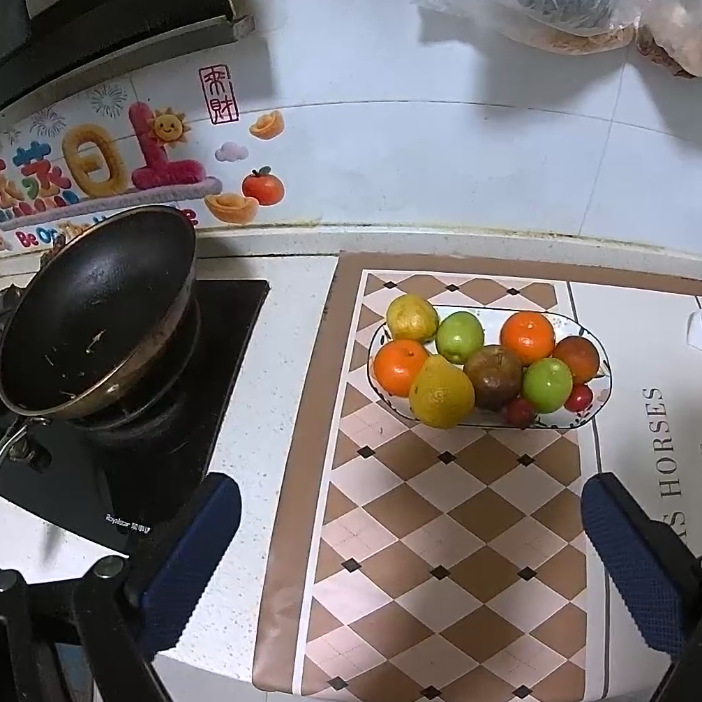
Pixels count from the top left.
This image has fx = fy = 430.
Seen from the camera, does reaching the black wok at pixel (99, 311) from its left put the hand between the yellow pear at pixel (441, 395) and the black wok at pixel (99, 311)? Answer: no
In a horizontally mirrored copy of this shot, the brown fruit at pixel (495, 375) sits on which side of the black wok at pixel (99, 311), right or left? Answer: left
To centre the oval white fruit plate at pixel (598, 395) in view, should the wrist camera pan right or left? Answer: right
